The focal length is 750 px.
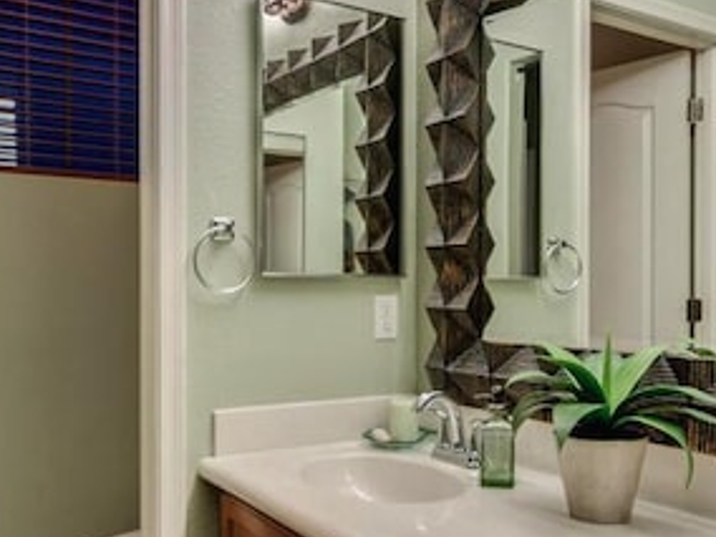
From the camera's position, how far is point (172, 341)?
161cm

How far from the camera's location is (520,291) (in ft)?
5.53

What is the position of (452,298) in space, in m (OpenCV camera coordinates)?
(0.23, 0.07, 1.81)

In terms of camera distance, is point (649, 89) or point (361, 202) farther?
point (361, 202)

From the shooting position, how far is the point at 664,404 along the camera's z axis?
1.20m

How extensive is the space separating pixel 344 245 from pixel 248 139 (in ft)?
1.13

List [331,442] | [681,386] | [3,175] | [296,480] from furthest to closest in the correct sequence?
[3,175] → [331,442] → [296,480] → [681,386]

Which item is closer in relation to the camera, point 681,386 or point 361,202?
point 681,386

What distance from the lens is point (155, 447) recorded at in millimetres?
1622

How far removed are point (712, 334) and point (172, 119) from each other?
1.14 meters

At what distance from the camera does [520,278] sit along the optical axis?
5.54ft

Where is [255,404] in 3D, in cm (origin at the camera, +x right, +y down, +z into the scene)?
(-23, 31, 172)

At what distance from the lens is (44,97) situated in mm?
2495

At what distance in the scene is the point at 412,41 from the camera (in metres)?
1.94

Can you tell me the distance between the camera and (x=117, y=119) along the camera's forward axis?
2.62 m

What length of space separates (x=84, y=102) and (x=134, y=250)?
1.73 feet

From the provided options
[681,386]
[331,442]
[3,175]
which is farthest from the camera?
[3,175]

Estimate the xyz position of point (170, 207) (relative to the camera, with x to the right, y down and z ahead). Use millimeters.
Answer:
(-399, -128, 1610)

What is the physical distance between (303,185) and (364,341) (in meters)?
0.42

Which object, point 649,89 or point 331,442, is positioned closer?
point 649,89

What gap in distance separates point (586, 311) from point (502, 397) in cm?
27

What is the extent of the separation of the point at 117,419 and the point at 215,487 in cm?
108

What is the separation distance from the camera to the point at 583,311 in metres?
1.54
